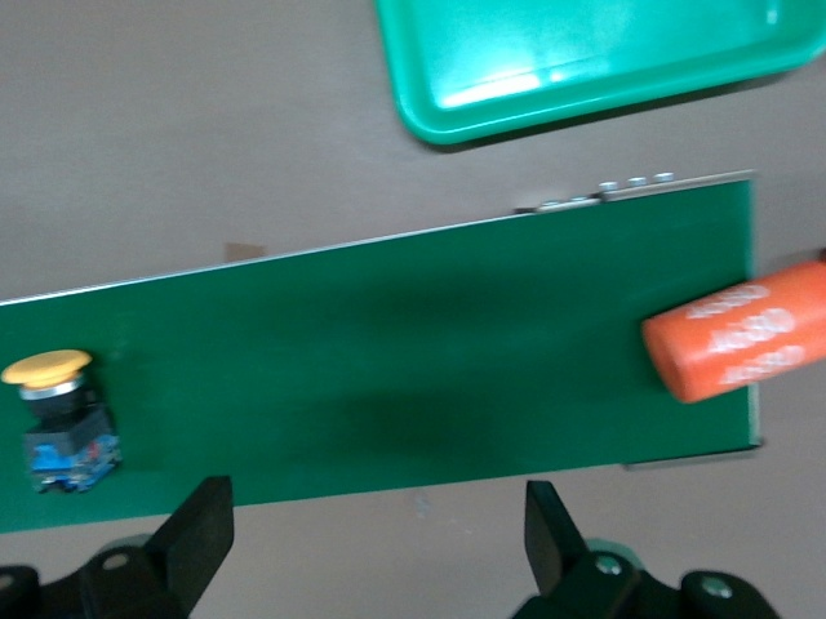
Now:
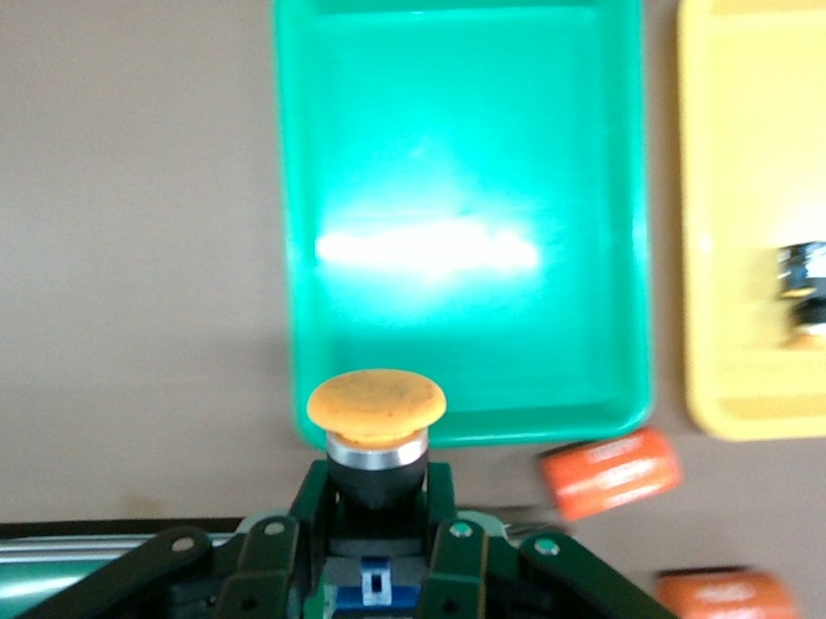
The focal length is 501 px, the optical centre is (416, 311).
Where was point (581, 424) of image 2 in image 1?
[745, 63]
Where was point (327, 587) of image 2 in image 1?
moved
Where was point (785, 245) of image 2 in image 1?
out of view
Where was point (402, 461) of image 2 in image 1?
moved
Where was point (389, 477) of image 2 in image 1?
moved
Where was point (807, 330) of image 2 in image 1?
out of view
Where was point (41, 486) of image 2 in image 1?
[142, 249]
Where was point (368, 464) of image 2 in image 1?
moved
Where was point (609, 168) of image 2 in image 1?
out of view
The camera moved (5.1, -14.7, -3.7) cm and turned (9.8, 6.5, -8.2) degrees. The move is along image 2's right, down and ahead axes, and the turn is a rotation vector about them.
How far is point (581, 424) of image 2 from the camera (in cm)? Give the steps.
Match in image 1: (745, 63)
Lens distortion: small
Corrected for the turn = (745, 63) rotated by (-9.8, -6.5, 8.2) degrees = (676, 213)
Parallax in y = 213 - 424 = -211 px
Pixels from centre = 213 - 311 = -98 px
Depth = (focal length * move down - pixels from centre * move ahead) / parallax = (501 * (-14.7) - (-98) * (-3.7)) / (-211) = (-7364.7 - 362.6) / (-211) = -7727.3 / (-211) = 36.6 cm
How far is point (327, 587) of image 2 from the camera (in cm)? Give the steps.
Match in image 1: it moved, so can't triangulate
Estimated depth: about 13.4 cm
